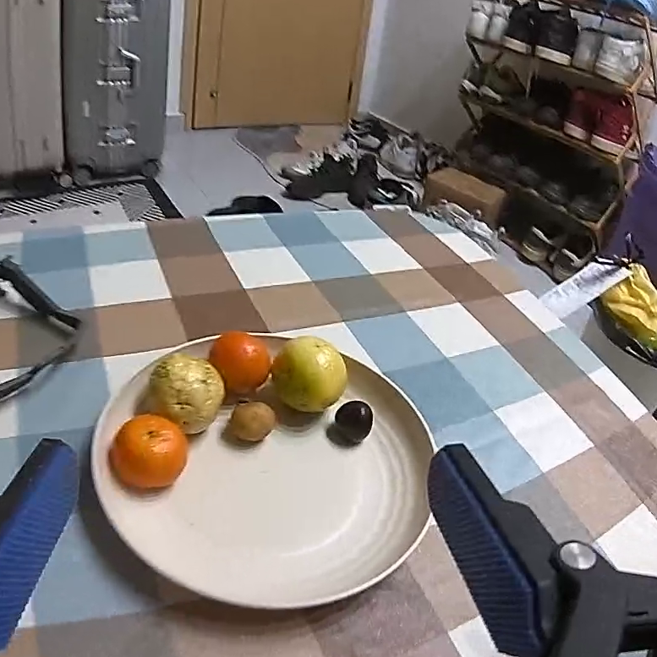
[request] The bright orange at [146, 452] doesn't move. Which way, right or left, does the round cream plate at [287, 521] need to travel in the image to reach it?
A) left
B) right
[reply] A) left
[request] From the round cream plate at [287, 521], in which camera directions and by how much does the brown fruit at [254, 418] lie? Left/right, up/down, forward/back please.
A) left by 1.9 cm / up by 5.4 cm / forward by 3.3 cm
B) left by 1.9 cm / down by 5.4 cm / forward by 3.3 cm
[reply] A) left by 1.9 cm / up by 5.4 cm / forward by 3.3 cm
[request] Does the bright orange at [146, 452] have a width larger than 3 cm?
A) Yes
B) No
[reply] A) Yes
